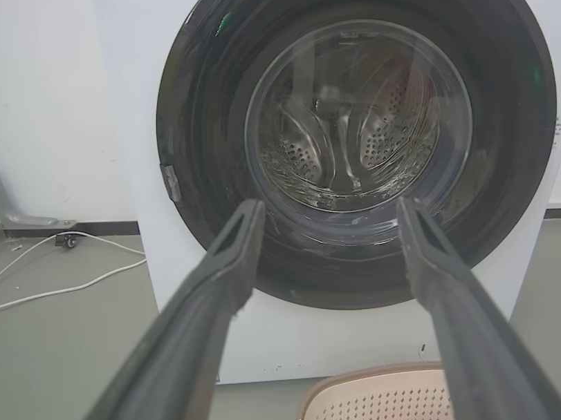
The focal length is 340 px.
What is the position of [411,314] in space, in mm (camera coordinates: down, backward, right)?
(183, -570, 226)

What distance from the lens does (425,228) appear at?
8.0cm

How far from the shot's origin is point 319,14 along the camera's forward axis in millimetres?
358

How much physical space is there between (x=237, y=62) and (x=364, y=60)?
0.157 metres

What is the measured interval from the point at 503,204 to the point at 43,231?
1314 mm

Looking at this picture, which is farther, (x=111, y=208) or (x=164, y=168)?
(x=111, y=208)

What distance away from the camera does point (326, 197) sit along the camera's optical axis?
530 mm

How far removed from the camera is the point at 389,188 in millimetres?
518

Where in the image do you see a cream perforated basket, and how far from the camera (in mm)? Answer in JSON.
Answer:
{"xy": [339, 397], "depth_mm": 519}

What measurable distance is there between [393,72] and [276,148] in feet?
0.629

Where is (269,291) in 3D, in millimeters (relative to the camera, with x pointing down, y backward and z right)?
(119, -514, -15)

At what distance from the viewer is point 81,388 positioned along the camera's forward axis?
724 millimetres

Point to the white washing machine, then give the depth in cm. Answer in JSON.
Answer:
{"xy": [126, 52], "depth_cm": 39.9}

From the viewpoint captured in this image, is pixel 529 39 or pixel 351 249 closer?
pixel 529 39

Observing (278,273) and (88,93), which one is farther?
(88,93)

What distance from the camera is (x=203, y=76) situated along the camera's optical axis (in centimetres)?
38.4

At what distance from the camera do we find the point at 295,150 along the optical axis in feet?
1.613

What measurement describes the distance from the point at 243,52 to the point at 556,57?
39.4 cm

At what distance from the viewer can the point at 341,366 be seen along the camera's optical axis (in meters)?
0.635
